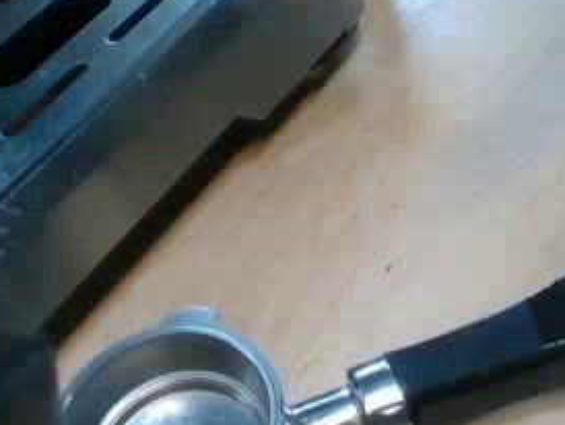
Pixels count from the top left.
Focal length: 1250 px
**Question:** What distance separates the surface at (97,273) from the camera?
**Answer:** 16.0 inches

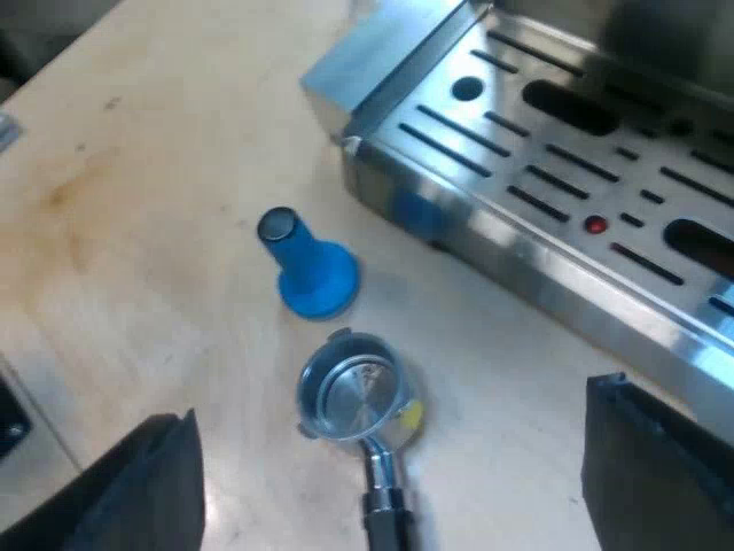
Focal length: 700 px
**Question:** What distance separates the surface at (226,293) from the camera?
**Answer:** 17.9 inches

